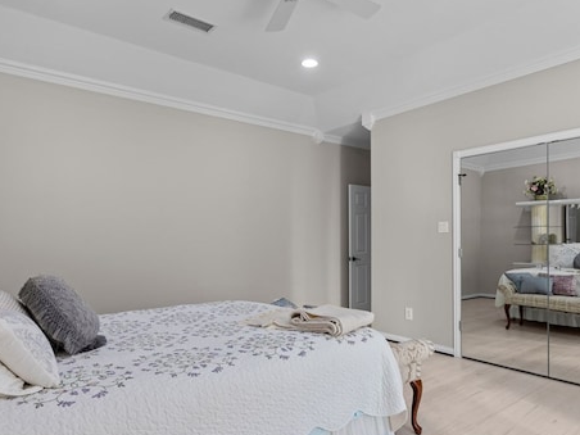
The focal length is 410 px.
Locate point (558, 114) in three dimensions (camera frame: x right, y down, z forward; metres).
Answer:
(2.15, -0.82, 3.27)

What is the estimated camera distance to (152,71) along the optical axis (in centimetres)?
392

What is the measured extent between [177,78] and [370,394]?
3418mm

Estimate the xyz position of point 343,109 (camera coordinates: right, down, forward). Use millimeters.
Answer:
(623, -1248, 4843)

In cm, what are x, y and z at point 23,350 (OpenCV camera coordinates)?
(-84, 42, 130)

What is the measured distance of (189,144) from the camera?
171 inches

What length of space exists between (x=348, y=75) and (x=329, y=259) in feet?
7.59

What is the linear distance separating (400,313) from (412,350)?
2.21 m

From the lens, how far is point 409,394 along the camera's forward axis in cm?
295

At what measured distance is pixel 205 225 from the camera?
4.40 m

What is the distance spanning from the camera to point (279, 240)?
16.2 feet

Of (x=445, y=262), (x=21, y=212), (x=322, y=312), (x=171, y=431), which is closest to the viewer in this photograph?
(x=171, y=431)

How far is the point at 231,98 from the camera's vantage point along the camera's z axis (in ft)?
14.7

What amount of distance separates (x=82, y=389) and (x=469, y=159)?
3.66m

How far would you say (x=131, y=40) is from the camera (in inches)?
143

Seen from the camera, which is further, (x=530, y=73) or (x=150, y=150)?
(x=150, y=150)

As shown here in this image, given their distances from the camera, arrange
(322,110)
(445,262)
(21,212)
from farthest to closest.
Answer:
(322,110) → (445,262) → (21,212)

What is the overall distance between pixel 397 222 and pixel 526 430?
2447mm

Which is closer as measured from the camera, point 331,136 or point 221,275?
point 221,275

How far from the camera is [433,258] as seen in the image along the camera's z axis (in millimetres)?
4137

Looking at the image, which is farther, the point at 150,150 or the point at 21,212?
the point at 150,150

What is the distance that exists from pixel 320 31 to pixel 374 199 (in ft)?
6.46

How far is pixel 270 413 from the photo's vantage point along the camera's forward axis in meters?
1.51
